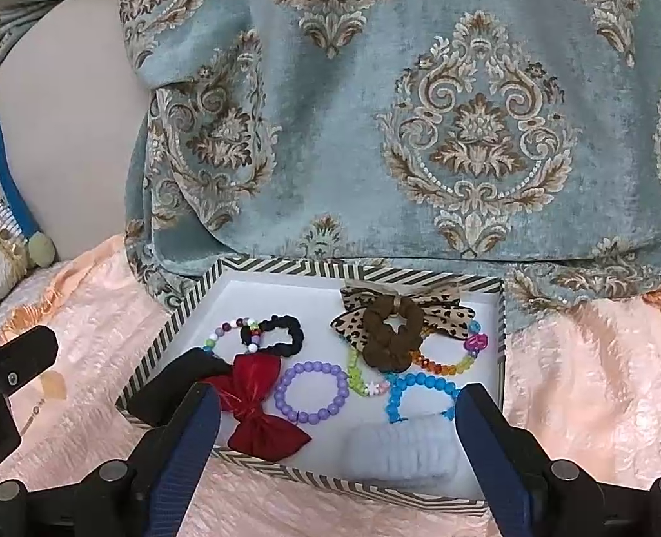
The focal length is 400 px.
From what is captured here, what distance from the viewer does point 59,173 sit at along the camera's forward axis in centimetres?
61.9

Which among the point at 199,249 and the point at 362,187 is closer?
the point at 362,187

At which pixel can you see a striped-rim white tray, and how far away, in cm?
(354, 267), 42.3 cm

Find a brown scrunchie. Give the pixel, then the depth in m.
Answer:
(393, 329), 0.359 m

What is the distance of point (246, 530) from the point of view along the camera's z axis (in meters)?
0.246

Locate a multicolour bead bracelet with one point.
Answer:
(235, 333)

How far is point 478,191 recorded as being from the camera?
15.86 inches

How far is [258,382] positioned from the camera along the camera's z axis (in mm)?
337

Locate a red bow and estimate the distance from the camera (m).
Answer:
(254, 400), 0.325 m

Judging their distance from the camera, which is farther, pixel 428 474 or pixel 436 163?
pixel 436 163

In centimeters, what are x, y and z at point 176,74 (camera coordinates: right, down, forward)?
(-18.0, -23.0, 40.4)

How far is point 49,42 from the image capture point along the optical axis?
0.501m

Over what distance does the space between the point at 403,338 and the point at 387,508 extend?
15.0 centimetres

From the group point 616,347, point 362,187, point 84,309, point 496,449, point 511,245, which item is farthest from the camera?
point 84,309

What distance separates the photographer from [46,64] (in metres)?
0.517

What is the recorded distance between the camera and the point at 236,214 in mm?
507

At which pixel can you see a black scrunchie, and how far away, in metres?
[282, 333], 0.407 metres

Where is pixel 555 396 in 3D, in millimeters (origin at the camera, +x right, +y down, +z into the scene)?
(186, 104, 278)

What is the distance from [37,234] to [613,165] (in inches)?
39.11

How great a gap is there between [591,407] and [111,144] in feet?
2.385

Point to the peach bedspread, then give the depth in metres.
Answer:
(618,410), 0.262 metres

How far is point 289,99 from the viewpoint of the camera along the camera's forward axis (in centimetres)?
40.5

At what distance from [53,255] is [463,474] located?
0.869 m
